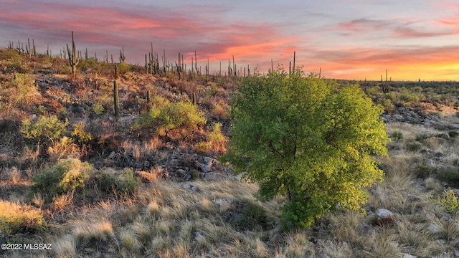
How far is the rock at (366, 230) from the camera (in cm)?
550.0
